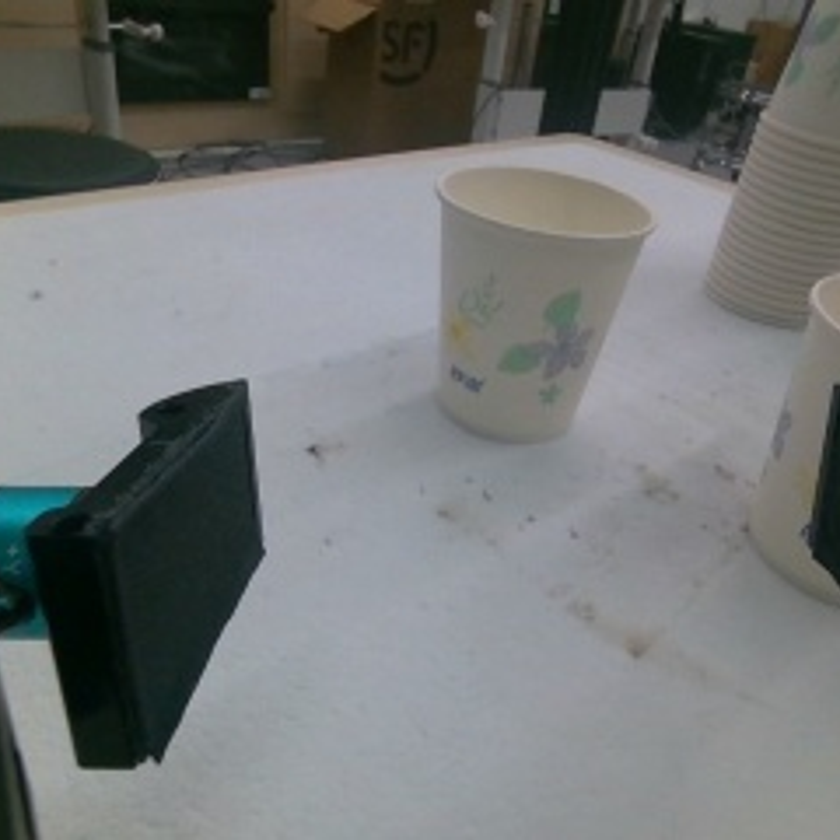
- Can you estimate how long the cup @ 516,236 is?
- 9.8 centimeters
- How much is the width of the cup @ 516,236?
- 5.8 centimeters
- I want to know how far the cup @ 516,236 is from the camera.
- 22.5 centimeters
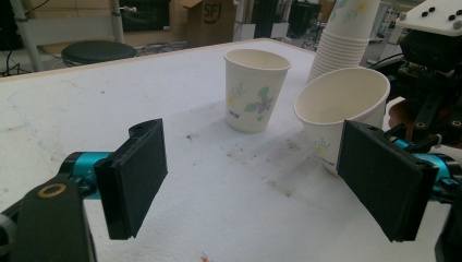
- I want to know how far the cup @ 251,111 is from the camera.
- 25.9 centimeters
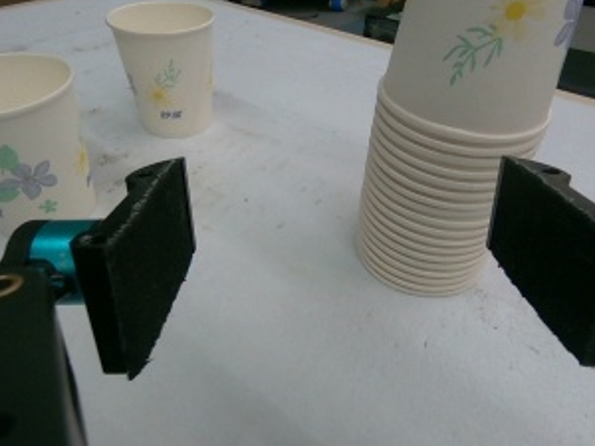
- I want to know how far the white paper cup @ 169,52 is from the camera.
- 27.4 centimeters
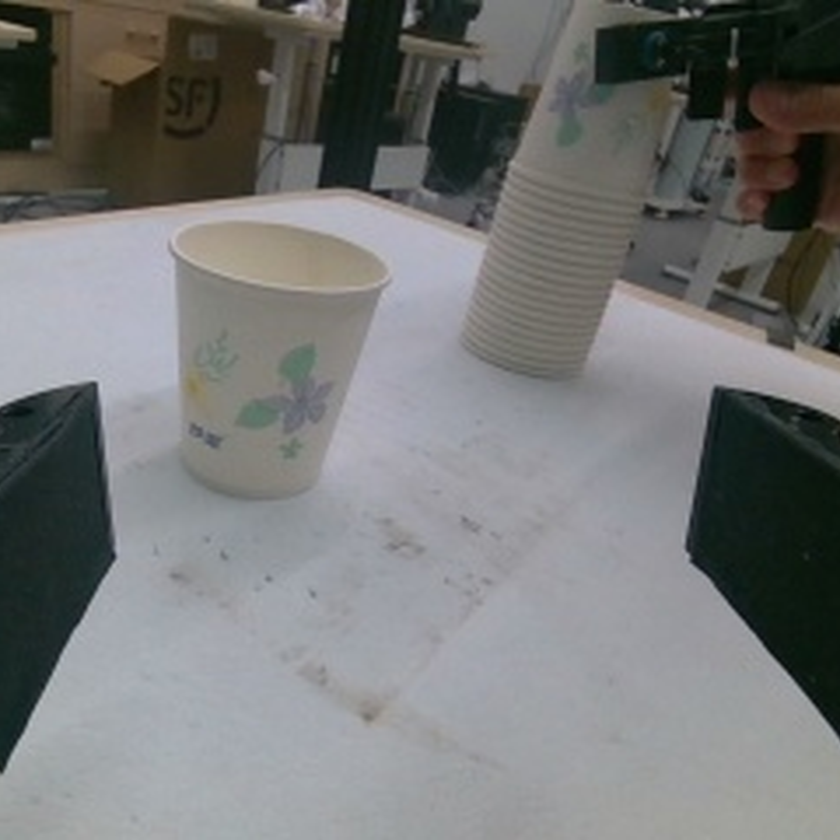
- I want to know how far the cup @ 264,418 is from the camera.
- 24.7 centimeters
